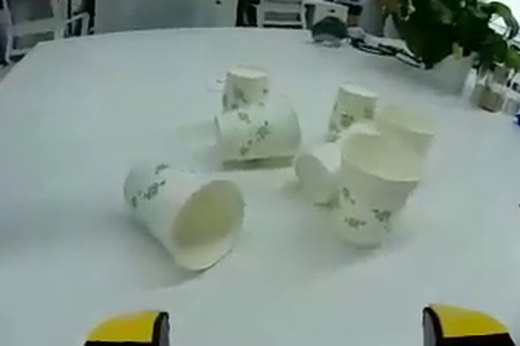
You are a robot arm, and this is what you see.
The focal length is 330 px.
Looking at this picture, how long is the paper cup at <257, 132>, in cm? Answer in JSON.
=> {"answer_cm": 8.9}
